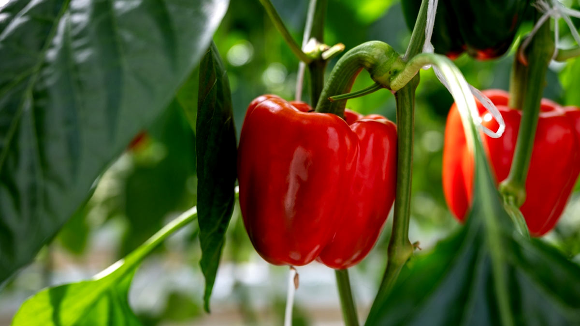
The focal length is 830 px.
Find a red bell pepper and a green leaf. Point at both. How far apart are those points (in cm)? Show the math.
Red bell pepper: pixel (314, 182), depth ≈ 43.4 cm
Green leaf: pixel (214, 163), depth ≈ 43.1 cm
Offset in the image plane ≈ 5.3 cm
Depth offset = 43.4 − 43.1 = 0.3 cm
Distance = √(offset in the image plane² + depth offset²) = √(5.3² + 0.3²) = 5.3 cm
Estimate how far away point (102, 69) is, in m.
0.345
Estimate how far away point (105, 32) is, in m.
0.351
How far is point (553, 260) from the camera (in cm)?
36.4
